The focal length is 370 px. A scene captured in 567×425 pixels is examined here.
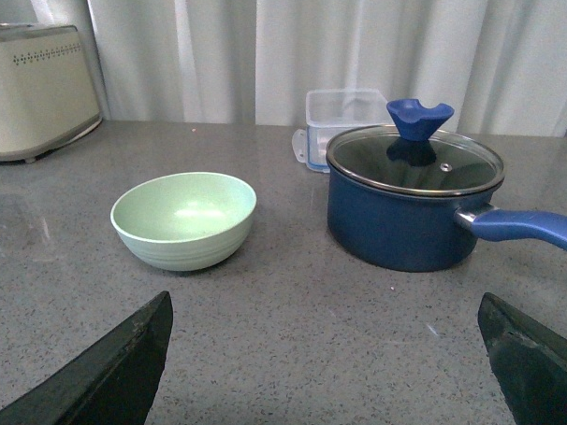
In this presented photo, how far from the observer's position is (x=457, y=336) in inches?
11.13

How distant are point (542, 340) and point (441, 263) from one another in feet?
0.920

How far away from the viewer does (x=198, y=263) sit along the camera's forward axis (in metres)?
0.324

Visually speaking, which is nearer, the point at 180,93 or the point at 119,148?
the point at 119,148

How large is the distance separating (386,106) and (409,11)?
1.267ft

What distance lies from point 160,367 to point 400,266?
290mm

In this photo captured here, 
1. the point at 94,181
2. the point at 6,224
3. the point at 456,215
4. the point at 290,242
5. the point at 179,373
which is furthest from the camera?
the point at 94,181

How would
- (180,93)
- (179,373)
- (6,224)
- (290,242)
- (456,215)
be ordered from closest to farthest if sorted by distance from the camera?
(179,373) → (456,215) → (290,242) → (6,224) → (180,93)

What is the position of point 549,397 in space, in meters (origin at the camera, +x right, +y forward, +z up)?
(0.055, 0.075, -0.038)

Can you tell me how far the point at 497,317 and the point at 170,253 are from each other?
0.855ft

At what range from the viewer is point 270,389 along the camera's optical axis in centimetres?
24.5

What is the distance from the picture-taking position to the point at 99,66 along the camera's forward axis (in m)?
0.725

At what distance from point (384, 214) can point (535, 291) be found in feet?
0.509

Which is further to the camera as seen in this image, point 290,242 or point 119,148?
point 119,148

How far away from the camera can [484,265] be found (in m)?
0.357

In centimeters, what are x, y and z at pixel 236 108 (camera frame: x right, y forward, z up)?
(-9.4, 74.8, 20.7)

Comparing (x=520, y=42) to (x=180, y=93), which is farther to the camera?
(x=180, y=93)

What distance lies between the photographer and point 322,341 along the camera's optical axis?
10.99 inches

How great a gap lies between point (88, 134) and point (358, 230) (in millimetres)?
584

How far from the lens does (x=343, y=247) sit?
0.385 m

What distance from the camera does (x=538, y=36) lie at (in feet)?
2.019

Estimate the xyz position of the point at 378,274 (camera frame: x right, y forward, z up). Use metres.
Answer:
(0.089, 0.348, -0.058)

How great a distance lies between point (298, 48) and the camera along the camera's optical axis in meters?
0.675
